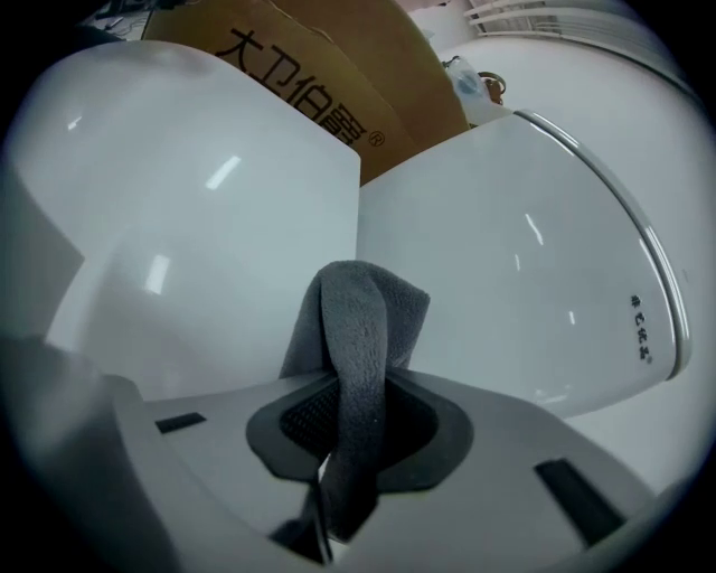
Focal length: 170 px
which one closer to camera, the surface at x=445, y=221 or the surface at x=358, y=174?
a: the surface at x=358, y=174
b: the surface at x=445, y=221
b

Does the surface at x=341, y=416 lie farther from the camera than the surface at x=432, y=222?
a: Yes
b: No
b

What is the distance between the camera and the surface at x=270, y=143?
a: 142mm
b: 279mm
a

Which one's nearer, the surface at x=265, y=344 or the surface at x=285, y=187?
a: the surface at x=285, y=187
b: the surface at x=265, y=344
b

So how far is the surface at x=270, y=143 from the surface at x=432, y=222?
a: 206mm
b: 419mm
a

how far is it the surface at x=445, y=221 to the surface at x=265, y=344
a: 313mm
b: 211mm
b

